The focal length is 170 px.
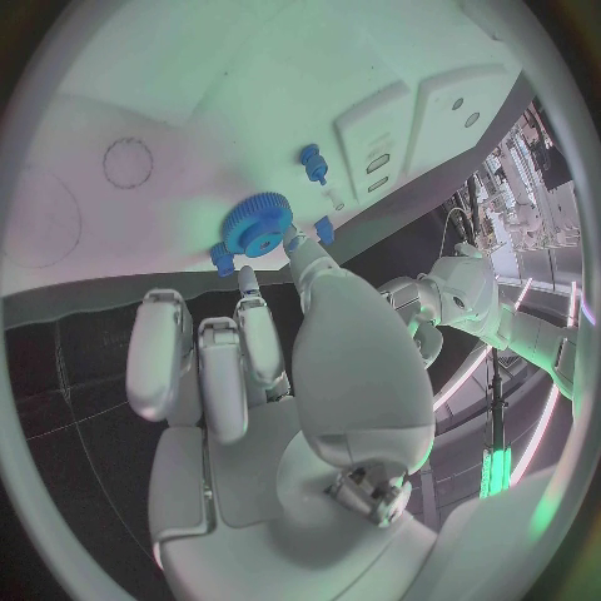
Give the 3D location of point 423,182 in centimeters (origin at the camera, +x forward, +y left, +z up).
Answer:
(20.4, -21.3, 15.5)

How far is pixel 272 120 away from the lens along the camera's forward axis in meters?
0.065

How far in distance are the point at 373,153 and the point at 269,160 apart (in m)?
0.083

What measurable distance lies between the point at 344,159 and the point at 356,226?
196 millimetres

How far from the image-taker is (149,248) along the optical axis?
0.093 meters

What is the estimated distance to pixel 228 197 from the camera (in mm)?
100

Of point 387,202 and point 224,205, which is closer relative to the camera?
point 224,205

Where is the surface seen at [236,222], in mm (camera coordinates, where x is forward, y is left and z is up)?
(112, 42, 45)

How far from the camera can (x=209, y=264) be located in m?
0.166

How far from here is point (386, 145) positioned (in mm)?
101

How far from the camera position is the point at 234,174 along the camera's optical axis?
0.087m

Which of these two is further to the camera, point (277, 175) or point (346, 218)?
point (346, 218)

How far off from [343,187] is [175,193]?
0.147 m

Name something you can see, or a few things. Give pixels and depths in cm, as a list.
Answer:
- gear (259, 226): 12.1 cm

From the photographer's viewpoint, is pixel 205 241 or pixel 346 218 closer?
pixel 205 241

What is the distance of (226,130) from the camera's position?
0.059 metres

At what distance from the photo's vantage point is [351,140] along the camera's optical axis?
0.089 metres

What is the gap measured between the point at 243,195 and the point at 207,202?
0.026 metres
